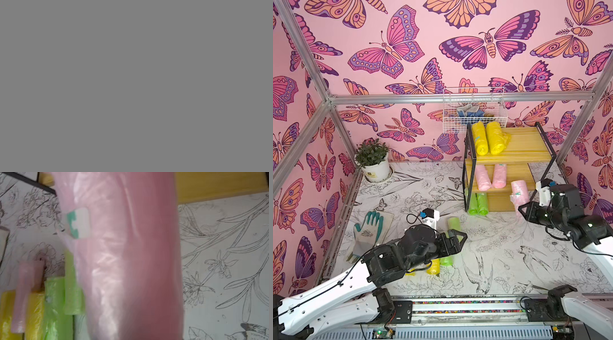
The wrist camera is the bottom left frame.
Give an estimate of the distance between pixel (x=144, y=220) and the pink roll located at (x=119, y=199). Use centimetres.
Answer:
1.0 centimeters
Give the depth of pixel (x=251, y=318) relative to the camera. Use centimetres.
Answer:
28.3 centimeters
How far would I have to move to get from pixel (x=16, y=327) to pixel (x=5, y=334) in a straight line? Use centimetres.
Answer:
4.1 centimeters
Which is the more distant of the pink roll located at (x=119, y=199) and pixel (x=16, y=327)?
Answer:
pixel (x=16, y=327)
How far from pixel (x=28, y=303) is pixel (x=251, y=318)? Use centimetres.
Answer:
40.8 centimeters
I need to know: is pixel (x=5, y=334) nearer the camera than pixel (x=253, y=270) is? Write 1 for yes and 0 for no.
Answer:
0
